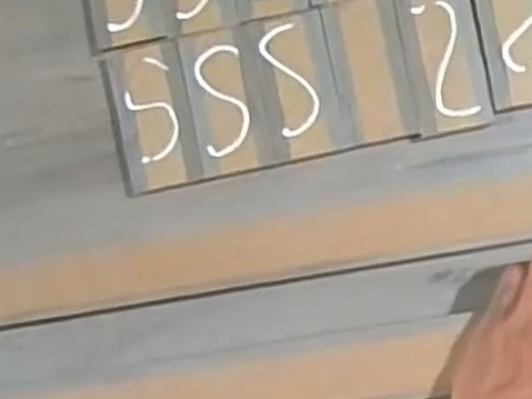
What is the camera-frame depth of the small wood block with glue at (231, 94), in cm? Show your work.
Edges: (212, 32), (240, 173)
Physical size parallel to the image plane ≈ 7.8 cm
Size in pixels = √((240 − 212)² + (173 − 32)²) = 144 px
Focal length ≈ 860 px
Distance = focal length × physical size ÷ size in pixels = 860 × 7.8 ÷ 144 = 46.6 cm
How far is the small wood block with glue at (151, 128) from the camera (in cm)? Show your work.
Edges: (137, 47), (166, 189)
Physical size parallel to the image plane ≈ 8.0 cm
Size in pixels = √((166 − 137)² + (189 − 47)²) = 145 px
Distance = focal length × physical size ÷ size in pixels = 860 × 8.0 ÷ 145 = 47.4 cm
